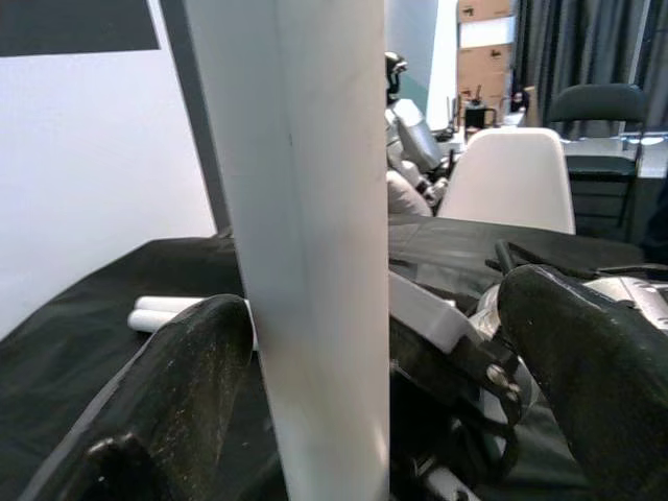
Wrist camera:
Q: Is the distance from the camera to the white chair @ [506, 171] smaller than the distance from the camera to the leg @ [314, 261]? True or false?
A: false
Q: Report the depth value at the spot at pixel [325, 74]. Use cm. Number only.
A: 6.3
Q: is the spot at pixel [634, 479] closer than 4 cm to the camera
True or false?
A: false
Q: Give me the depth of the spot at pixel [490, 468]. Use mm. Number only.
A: 152
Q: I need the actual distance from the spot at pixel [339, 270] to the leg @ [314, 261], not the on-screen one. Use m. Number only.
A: 0.005
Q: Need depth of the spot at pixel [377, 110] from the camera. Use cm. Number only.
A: 7.3
